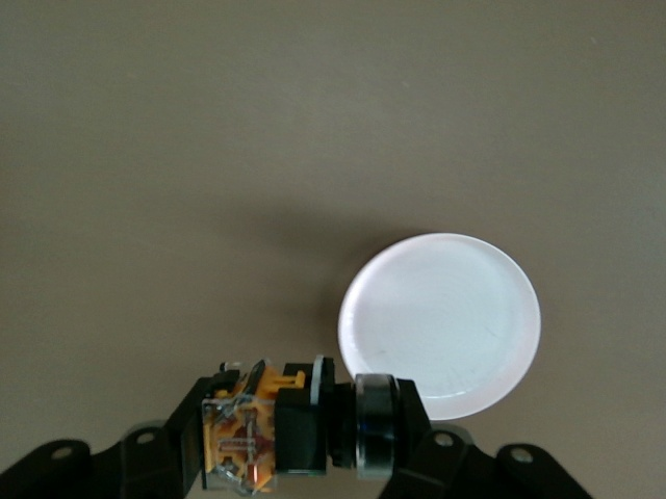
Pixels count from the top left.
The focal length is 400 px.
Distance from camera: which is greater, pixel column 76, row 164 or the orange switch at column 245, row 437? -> Pixel column 76, row 164.
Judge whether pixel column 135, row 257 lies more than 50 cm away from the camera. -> No.
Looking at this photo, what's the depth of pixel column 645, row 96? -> 33.9 cm.
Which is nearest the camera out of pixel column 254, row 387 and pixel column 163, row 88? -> Pixel column 254, row 387.
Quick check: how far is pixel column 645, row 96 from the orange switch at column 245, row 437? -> 40.8 cm.
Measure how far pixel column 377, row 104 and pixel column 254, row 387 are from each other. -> 28.3 cm.
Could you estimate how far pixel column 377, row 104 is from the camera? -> 34.8 cm.
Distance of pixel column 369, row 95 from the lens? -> 34.6 cm.
